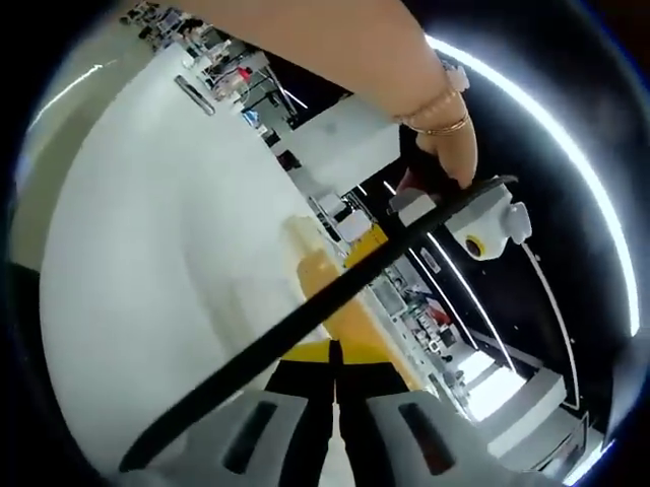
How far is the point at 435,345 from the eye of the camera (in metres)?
4.515

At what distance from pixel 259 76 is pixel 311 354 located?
22.342 ft

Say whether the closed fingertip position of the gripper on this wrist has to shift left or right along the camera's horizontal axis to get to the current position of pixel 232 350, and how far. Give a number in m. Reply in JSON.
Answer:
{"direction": "left", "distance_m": 0.075}

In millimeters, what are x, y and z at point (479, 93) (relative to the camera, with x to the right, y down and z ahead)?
(1619, -1721, 1530)

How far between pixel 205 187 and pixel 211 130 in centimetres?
26.1

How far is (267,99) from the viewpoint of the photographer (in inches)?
187.21

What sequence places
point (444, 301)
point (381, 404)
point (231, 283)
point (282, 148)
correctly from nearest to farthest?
point (381, 404), point (231, 283), point (282, 148), point (444, 301)

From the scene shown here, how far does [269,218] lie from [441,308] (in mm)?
5523

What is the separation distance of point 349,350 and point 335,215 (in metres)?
2.992

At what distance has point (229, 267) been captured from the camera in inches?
6.62

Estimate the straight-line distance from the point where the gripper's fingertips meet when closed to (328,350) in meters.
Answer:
0.034

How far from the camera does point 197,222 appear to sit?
0.160 meters

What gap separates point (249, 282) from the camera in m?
0.184

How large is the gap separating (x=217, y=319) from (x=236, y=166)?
35.5 centimetres

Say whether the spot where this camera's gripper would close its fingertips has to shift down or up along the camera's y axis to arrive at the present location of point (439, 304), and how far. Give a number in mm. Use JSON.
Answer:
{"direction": "down", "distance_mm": 1419}

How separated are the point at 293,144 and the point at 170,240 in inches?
138.03

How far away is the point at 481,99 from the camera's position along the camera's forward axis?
157.2cm

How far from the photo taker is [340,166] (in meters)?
3.162

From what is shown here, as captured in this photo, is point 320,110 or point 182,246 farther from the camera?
point 320,110

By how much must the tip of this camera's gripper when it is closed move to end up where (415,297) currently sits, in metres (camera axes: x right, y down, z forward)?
(2.018, 1.234, 4.959)

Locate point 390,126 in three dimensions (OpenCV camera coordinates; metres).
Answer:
(0.881, -1.938, 2.993)

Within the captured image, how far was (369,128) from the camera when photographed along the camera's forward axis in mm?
2987

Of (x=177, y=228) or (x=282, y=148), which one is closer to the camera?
(x=177, y=228)

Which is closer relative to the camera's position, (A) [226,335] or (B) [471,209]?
(A) [226,335]

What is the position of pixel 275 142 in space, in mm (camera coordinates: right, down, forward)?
(-1014, -1772, 3254)

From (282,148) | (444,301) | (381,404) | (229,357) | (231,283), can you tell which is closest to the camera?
(381,404)

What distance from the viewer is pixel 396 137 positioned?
334.6cm
